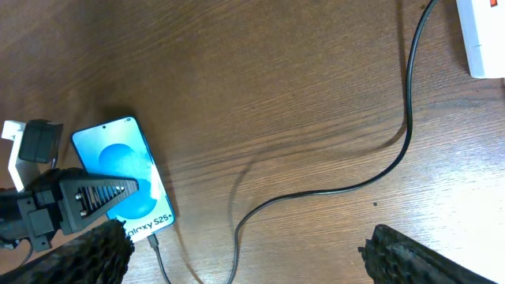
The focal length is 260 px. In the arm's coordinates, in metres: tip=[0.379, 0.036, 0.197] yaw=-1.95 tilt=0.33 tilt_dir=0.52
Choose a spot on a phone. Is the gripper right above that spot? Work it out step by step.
Phone: pixel (111, 147)
Going straight down, the gripper lands at: (298, 133)
Offset right in the image ~ -0.225 m
Offset up in the image ~ -0.024 m
Image right, in the arm's axes = (cos(yaw), sin(yaw)) = (cos(-1.95), sin(-1.95)) = (-0.370, -0.929)
Image up, in the arm's axes = (-sin(yaw), cos(yaw)) = (0.929, -0.370)
Move = offset right * image right + offset up * image up = -0.225 * (-0.370, -0.929) + (-0.024) * (0.929, -0.370) = (0.061, 0.218) m
Goal = tip + move = (0.379, 0.036) + (0.061, 0.218) = (0.440, 0.254) m
Distance to move = sqrt(0.061**2 + 0.218**2) = 0.226 m
Lined up (within 0.02 m)? 0.226 >= 0.02, so no
